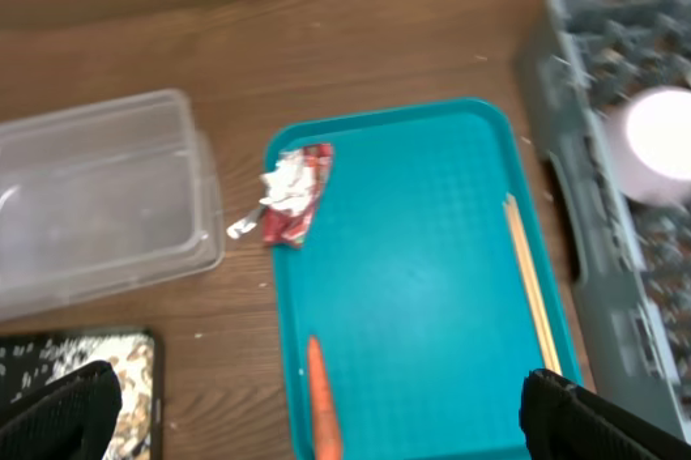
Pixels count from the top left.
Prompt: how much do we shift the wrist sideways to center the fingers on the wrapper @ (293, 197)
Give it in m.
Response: Left: 0.033 metres.

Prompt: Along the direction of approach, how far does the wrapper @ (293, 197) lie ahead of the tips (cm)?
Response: 39.2 centimetres.

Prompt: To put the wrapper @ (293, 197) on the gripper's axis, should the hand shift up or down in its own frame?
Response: Down.

